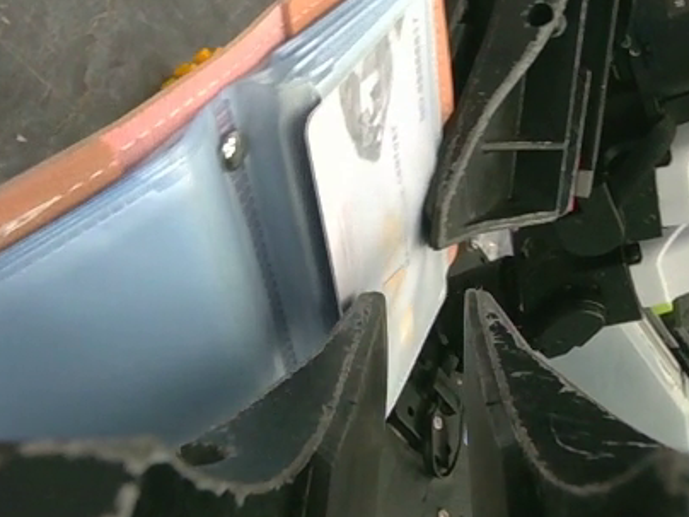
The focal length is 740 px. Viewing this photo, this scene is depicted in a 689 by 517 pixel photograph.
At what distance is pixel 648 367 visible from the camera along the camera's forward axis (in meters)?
0.81

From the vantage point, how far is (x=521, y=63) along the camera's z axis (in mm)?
200

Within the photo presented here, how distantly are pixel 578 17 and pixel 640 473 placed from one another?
0.22m

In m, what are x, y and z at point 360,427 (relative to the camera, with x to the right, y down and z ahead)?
(0.002, 0.021, 0.095)

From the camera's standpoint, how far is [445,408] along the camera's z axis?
46.6 centimetres

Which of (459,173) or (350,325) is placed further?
(459,173)

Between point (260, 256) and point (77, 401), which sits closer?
point (77, 401)

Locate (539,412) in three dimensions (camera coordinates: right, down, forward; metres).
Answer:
(0.023, 0.018, 0.084)

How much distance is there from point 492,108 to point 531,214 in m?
0.04

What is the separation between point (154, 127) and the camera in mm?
105

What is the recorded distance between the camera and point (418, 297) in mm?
182

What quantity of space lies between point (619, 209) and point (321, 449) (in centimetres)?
30.8

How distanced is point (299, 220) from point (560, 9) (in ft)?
0.42

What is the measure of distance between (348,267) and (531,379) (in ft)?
0.17

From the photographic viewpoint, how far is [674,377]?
879 millimetres

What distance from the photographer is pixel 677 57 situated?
0.29m

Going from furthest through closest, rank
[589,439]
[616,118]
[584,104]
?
1. [616,118]
2. [584,104]
3. [589,439]

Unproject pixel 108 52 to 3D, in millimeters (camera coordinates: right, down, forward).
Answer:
(-115, -102, 373)

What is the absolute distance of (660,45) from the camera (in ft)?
0.94

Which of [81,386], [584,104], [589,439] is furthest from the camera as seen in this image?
[584,104]

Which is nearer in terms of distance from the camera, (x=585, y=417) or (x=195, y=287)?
(x=585, y=417)

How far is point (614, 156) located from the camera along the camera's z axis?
336 mm
